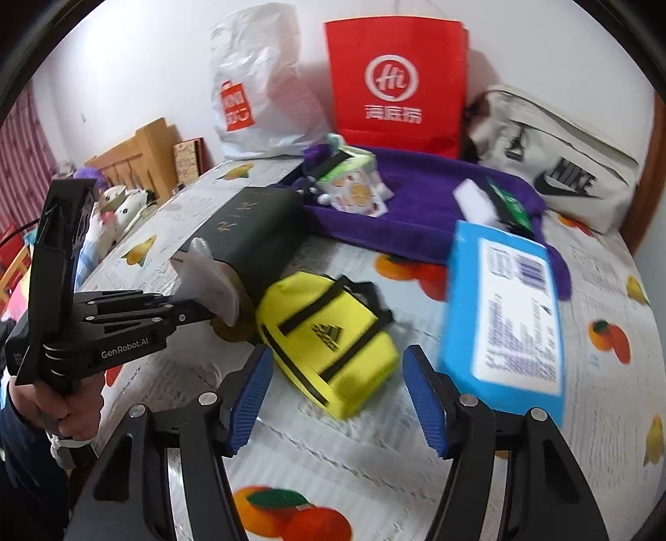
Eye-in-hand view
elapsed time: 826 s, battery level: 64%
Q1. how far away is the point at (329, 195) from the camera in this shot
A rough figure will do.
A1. 12 inches.

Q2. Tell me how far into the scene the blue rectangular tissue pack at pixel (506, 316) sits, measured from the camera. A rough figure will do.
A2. 5 inches.

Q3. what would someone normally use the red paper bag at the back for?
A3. it's used for carrying shopping or gifts.

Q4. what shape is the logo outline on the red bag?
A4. a circle

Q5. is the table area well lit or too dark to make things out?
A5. it's well lit, and the things on the table are easy to make out.

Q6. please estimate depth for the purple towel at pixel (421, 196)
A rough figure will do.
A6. 13 inches.

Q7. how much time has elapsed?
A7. 826 seconds

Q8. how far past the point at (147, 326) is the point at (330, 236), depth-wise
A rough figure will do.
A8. 6 inches.

